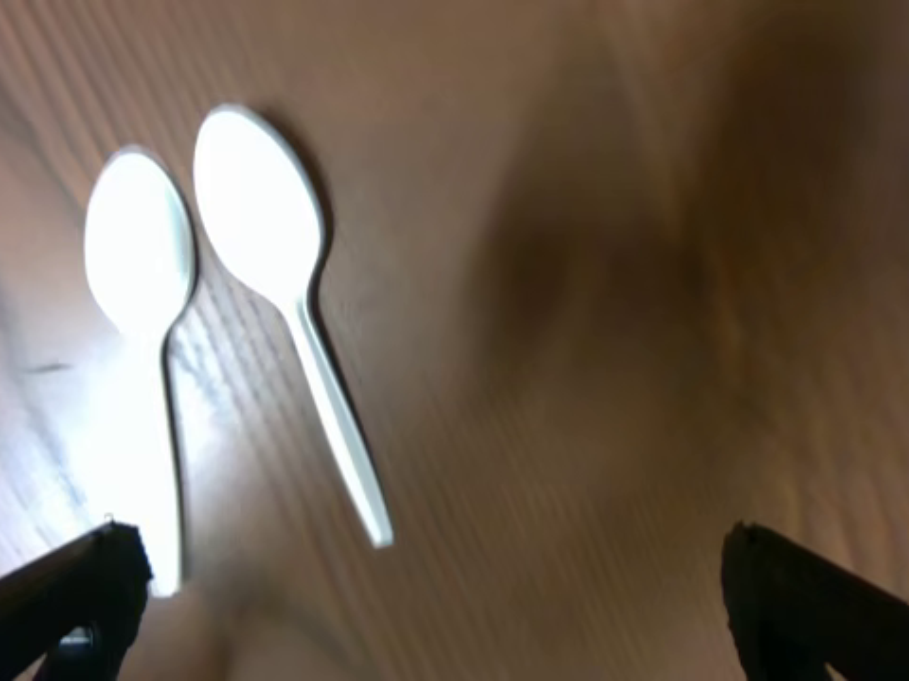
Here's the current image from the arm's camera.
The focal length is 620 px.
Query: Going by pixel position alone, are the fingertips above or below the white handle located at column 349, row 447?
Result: Below.
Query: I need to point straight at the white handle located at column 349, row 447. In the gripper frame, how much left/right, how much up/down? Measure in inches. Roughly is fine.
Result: Left by 1in, down by 3in.
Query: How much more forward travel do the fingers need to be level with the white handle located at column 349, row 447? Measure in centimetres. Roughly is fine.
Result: 12cm.
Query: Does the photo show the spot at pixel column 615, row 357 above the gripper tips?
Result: Yes.
